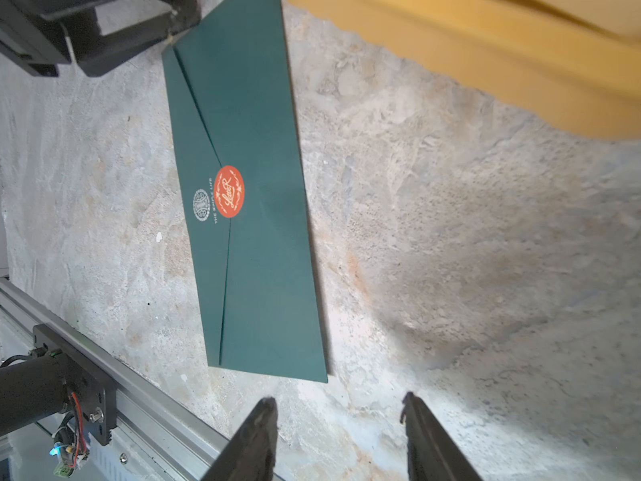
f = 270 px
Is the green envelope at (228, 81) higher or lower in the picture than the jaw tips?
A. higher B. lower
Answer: A
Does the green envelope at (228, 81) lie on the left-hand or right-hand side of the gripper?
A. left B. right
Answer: A
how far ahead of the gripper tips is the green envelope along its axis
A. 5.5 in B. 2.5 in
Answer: A
